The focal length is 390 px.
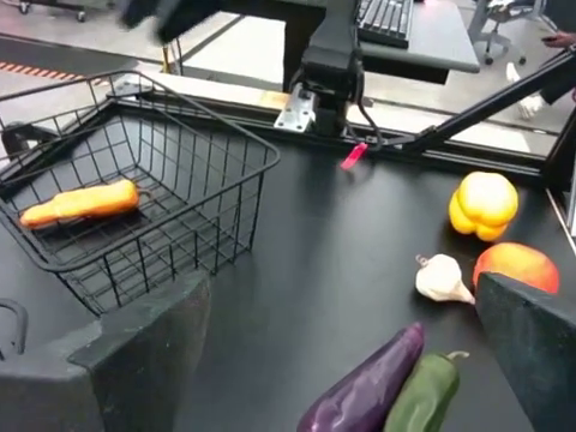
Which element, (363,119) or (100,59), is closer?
(363,119)

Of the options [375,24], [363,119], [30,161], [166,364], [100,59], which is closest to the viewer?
[166,364]

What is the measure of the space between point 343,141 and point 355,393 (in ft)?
1.37

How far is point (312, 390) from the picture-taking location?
32.8 cm

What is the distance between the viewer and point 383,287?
41.5 centimetres

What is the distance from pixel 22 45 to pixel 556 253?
402.9 centimetres

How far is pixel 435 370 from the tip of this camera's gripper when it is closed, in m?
0.25

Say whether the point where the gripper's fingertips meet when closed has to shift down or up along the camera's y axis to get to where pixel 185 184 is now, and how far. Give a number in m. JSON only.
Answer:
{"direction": "up", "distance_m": 0.063}

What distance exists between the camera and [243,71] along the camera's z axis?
9.434 feet

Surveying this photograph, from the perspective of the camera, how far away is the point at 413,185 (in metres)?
0.56

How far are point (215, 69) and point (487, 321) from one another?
3064 mm

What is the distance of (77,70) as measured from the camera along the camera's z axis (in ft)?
9.92

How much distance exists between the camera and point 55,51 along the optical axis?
3259 mm

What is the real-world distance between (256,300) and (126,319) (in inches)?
12.86

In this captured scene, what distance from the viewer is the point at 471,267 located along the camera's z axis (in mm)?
444

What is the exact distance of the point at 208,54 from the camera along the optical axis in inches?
122.46

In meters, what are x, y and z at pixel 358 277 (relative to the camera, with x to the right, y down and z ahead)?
(0.078, 0.068, 0.424)

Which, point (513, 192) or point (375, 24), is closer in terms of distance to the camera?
point (513, 192)

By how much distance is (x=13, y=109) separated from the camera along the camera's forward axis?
2.39 meters

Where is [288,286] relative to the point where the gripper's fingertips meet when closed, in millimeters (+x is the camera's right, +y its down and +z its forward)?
(-15, 54, 303)

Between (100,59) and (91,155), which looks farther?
(100,59)

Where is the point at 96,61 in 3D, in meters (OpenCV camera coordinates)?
(-1.509, -1.220, 3.162)

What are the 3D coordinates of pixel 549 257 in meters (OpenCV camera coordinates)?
(0.326, 0.052, 0.463)

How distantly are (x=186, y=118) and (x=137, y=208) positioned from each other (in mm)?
234

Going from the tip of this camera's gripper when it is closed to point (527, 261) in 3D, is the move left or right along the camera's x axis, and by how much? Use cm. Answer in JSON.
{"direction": "right", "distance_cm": 21.7}

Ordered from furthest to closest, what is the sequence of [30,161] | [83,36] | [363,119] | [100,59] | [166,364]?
1. [83,36]
2. [100,59]
3. [363,119]
4. [30,161]
5. [166,364]

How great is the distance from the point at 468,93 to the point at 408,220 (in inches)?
111.65
